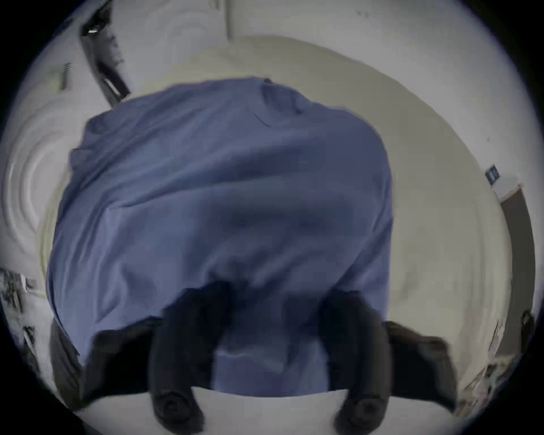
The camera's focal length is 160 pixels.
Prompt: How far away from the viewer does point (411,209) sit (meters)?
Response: It's 0.137 m away.

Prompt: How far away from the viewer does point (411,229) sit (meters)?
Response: It's 0.129 m away.

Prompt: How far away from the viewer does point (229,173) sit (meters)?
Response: It's 0.159 m away.

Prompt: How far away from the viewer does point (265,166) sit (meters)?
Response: It's 0.159 m away.

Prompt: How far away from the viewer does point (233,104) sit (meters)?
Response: It's 0.189 m away.

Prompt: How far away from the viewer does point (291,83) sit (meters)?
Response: It's 0.193 m away.

